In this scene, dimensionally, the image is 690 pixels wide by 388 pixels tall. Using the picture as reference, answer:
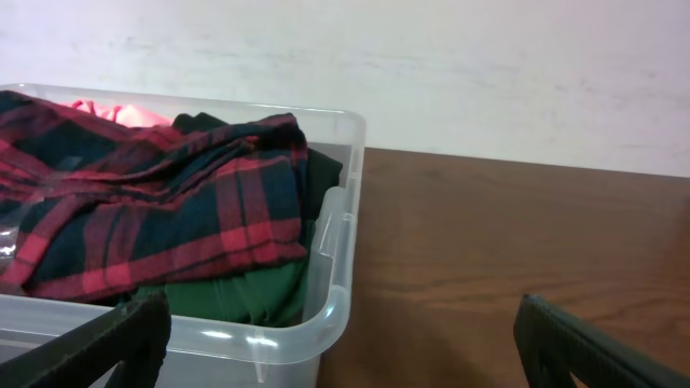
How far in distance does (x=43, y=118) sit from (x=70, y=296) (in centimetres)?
16.1

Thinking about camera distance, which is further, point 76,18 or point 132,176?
point 76,18

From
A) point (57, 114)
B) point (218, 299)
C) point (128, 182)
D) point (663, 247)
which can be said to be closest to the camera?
point (218, 299)

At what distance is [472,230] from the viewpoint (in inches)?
16.75

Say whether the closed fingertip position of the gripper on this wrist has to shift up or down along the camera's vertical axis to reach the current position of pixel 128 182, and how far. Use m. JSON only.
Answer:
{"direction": "up", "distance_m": 0.041}

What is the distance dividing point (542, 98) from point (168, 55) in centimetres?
61.3

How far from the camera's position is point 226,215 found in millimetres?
197

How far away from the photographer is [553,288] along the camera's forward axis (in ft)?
1.141

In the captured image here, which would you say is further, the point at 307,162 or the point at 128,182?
the point at 307,162

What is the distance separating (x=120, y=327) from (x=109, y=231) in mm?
142

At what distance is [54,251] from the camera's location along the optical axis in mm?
186

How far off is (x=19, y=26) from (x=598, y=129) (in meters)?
0.973

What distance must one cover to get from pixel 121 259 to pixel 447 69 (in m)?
0.512

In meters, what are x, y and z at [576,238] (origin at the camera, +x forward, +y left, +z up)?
(0.423, -0.286, -0.056)

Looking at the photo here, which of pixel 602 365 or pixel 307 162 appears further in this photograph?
pixel 307 162

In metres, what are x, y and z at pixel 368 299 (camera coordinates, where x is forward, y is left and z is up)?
(0.322, -0.024, -0.098)

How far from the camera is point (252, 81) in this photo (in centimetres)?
58.6

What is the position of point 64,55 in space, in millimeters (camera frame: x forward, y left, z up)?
(597, 479, 236)

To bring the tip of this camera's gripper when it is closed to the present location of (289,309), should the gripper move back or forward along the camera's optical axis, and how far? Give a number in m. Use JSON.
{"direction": "forward", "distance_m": 0.118}

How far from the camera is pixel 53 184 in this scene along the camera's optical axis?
223mm

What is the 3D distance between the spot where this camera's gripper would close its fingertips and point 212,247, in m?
0.121

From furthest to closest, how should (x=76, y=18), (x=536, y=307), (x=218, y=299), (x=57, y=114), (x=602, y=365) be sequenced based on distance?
(x=76, y=18), (x=57, y=114), (x=218, y=299), (x=536, y=307), (x=602, y=365)

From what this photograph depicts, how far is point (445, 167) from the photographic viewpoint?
1.874 ft

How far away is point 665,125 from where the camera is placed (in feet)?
1.808

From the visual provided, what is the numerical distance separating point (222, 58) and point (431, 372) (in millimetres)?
540

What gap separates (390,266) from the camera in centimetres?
36.1

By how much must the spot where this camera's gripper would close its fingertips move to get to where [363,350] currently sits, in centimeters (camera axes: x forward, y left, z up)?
(18.1, -1.8, -9.1)
